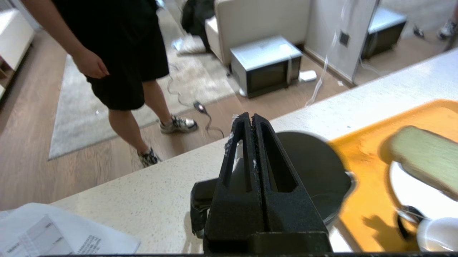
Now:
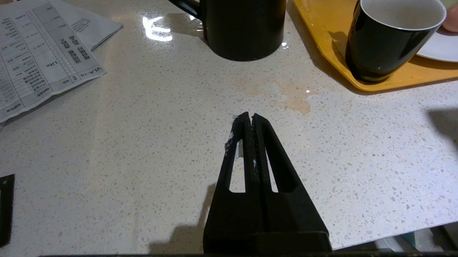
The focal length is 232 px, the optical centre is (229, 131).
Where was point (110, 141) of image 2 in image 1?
out of view
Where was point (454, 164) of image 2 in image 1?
out of view
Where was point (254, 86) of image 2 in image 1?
out of view
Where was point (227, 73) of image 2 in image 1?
out of view
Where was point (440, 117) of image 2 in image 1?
out of view
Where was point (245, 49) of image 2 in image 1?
out of view
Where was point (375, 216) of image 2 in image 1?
out of view
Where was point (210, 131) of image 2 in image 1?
out of view
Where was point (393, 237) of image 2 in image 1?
out of view
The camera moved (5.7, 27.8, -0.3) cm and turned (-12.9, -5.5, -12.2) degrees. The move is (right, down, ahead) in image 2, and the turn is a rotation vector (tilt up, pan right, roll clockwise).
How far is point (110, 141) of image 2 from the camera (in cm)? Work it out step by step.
Same point in image 1: out of view, so can't triangulate
Depth by eye: about 32.1 cm
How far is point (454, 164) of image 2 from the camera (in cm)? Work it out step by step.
Same point in image 1: out of view, so can't triangulate
Depth by eye: about 27.5 cm
